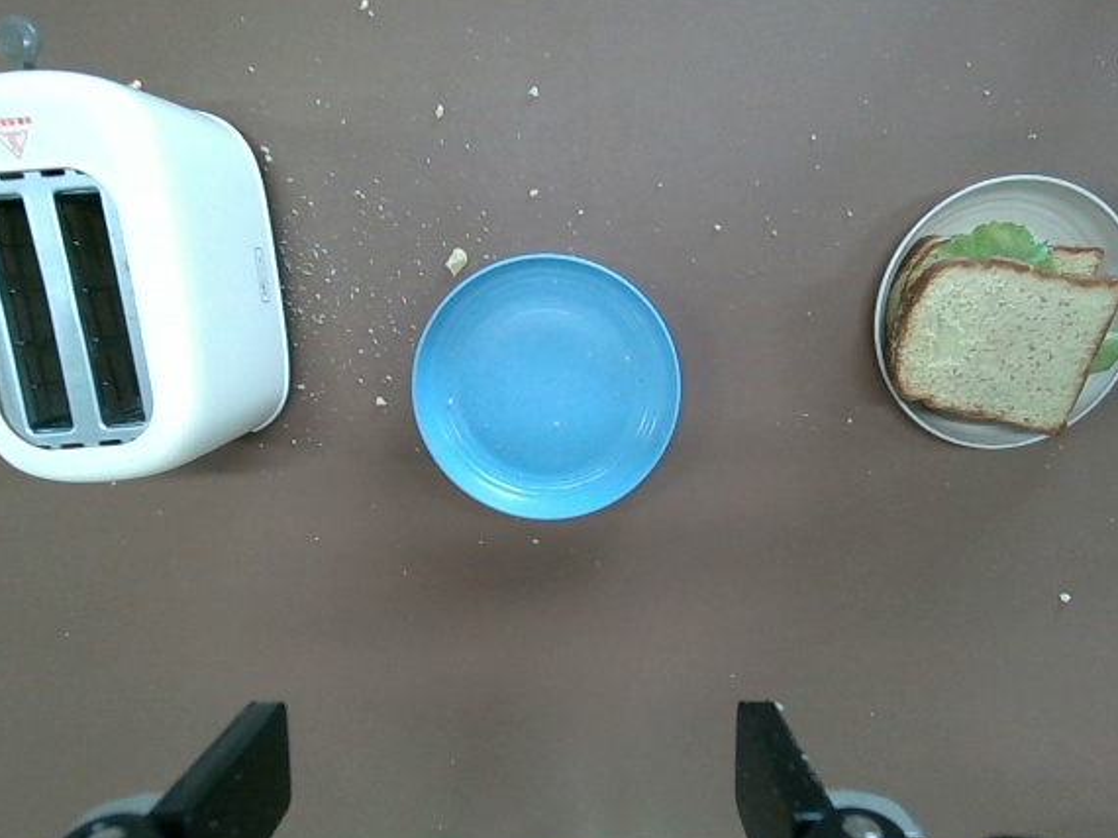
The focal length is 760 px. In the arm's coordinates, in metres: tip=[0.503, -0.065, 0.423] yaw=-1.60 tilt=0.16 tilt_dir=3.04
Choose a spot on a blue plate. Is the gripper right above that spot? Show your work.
Blue plate: pixel (546, 367)
Where the gripper would land: (555, 375)
Error right in the picture ~ -0.007 m
Error up in the picture ~ 0.006 m
Picture right, in the arm's axes = (cos(yaw), sin(yaw)) = (cos(-1.60), sin(-1.60)) = (-0.029, -1.000)
Picture up, in the arm's axes = (-sin(yaw), cos(yaw)) = (1.000, -0.029)
Move = error right * picture right + error up * picture up = -0.007 * (-0.029, -1.000) + 0.006 * (1.000, -0.029) = (0.006, 0.007) m
New position = tip + move = (0.503, -0.065) + (0.006, 0.007) = (0.509, -0.058) m
Length of the move = sqrt(0.006**2 + 0.007**2) = 0.009 m
Lined up (within 0.02 m)? 0.009 < 0.02, so yes
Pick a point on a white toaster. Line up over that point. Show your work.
White toaster: pixel (101, 236)
Where the gripper would land: (555, 375)
Error right in the picture ~ -0.253 m
Error up in the picture ~ 0.108 m
Picture right, in the arm's axes = (cos(yaw), sin(yaw)) = (cos(-1.60), sin(-1.60)) = (-0.029, -1.000)
Picture up, in the arm's axes = (-sin(yaw), cos(yaw)) = (1.000, -0.029)
Move = error right * picture right + error up * picture up = -0.253 * (-0.029, -1.000) + 0.108 * (1.000, -0.029) = (0.115, 0.250) m
New position = tip + move = (0.503, -0.065) + (0.115, 0.250) = (0.618, 0.185) m
Length of the move = sqrt(0.115**2 + 0.250**2) = 0.275 m
Lined up already (within 0.02 m)? 0.275 >= 0.02, so no
